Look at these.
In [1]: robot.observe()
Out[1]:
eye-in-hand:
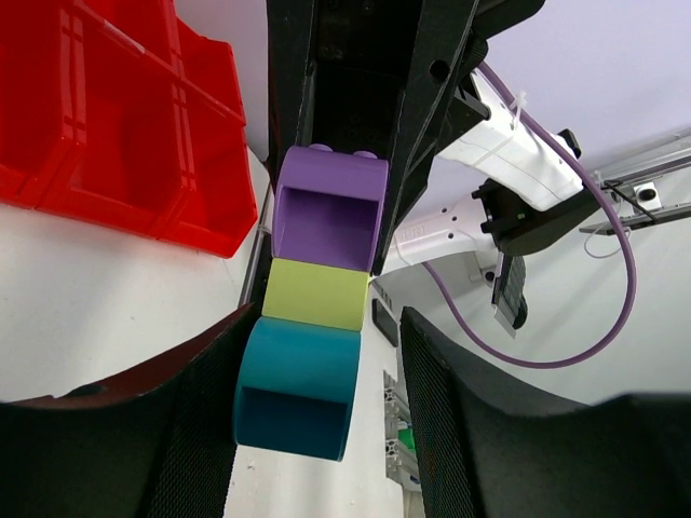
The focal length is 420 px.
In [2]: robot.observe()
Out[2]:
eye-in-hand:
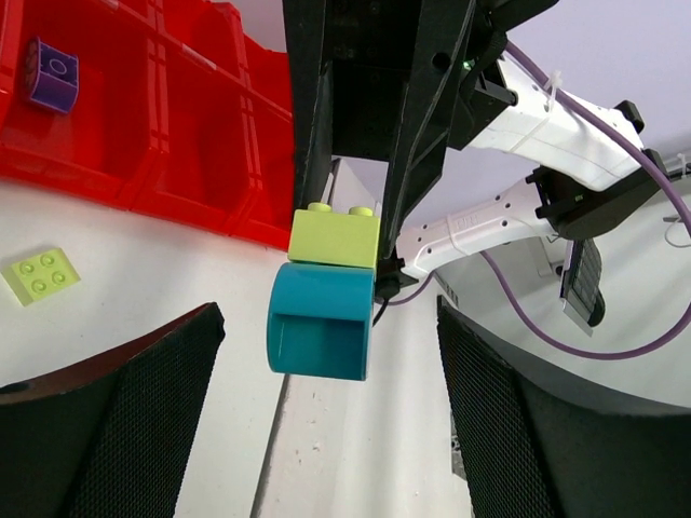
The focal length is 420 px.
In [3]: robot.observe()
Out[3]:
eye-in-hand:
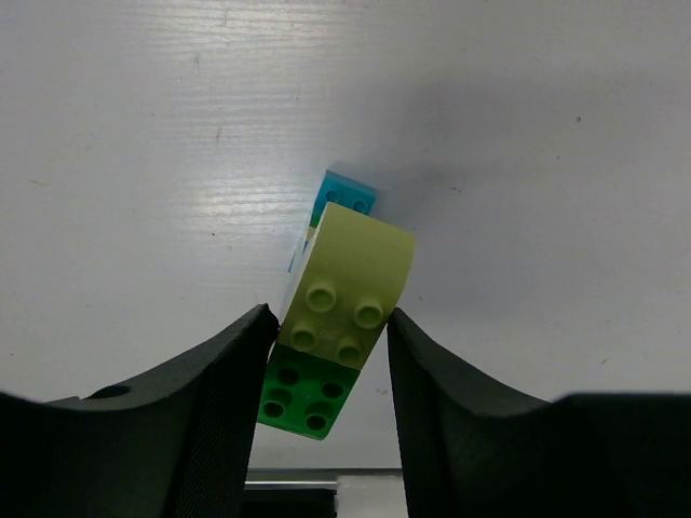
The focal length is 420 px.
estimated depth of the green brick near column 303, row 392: 15 cm
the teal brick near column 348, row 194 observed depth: 24 cm
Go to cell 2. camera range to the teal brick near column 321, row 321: 13 cm
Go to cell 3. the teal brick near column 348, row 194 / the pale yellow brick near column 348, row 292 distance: 12 cm
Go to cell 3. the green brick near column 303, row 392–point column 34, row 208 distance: 23 cm
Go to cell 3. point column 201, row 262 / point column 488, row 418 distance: 25 cm
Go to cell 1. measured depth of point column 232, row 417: 11 cm
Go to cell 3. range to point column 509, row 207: 26 cm
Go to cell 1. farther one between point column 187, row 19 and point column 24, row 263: point column 187, row 19
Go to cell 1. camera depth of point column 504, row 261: 77 cm
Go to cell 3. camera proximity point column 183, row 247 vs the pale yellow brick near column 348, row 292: the pale yellow brick near column 348, row 292
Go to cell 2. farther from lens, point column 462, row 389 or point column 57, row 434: point column 462, row 389
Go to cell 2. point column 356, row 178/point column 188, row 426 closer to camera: point column 188, row 426
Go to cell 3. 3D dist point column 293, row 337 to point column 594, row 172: 21 cm
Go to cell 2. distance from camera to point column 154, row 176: 39 cm
